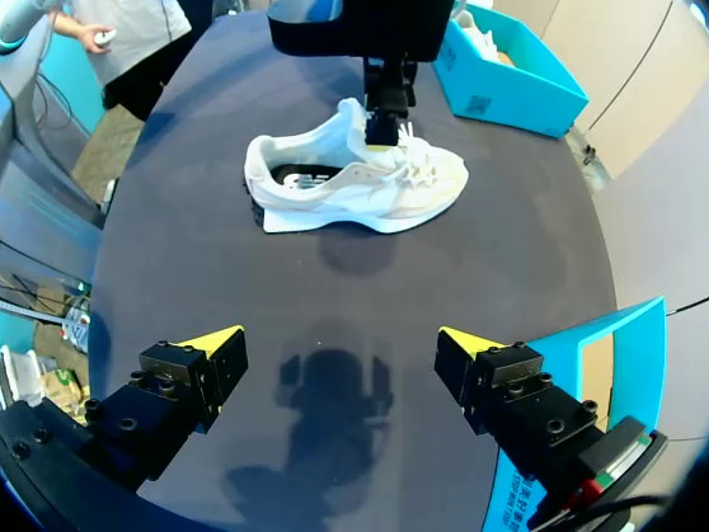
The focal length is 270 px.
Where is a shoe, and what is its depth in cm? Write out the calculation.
Position in the image: (319, 160)
Edge pixels: (355, 221), (357, 101)
Size in pixels = √((357 - 355)² + (221 - 101)²) = 120 px
Actual size ≈ 13.8 cm
Distance from the camera = focal length · actual size / size in pixels = 270 · 13.8 / 120 = 31.1 cm
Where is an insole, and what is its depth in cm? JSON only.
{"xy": [291, 175], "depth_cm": 32.5}
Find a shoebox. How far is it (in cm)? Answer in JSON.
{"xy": [534, 94], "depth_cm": 35.1}
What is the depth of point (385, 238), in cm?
34.7
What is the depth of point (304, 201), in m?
0.279
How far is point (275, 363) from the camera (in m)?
0.285
